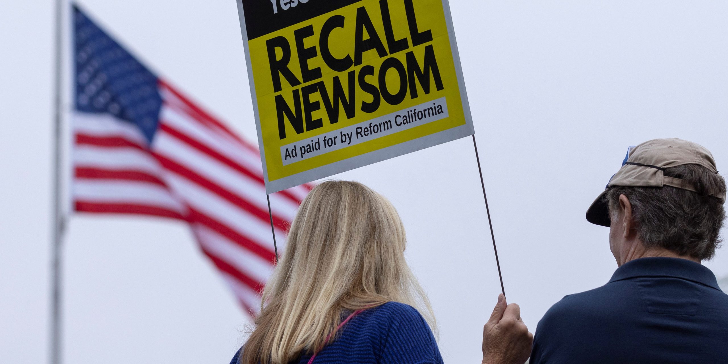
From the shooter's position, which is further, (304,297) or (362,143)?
(362,143)

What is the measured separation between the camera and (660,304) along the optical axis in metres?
2.95

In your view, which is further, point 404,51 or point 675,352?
point 404,51

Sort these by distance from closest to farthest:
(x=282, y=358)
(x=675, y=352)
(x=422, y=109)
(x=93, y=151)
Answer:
(x=675, y=352), (x=282, y=358), (x=422, y=109), (x=93, y=151)

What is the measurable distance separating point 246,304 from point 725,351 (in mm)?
7046

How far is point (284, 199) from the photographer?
10492mm

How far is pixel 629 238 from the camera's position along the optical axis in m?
3.37

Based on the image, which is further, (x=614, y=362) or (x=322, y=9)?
(x=322, y=9)

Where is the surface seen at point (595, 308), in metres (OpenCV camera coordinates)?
(0.51, 0.28, 3.00)

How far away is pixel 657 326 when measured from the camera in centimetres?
290

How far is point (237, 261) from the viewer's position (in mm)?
9852

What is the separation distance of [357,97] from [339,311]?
1.40 meters

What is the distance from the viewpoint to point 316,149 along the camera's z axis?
4.81m

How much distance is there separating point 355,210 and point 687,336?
1.29 metres

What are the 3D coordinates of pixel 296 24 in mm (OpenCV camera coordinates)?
(-251, -585, 5062)

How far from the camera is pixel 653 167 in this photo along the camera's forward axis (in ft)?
10.9

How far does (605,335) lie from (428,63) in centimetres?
182

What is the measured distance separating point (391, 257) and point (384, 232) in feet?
0.33

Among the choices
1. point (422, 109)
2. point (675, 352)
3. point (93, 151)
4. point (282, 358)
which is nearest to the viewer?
point (675, 352)

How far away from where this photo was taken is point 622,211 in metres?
3.42

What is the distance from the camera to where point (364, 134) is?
4680 mm

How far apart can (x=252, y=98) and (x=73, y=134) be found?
4631 mm

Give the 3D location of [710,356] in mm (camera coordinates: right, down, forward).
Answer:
(711, 358, 2801)
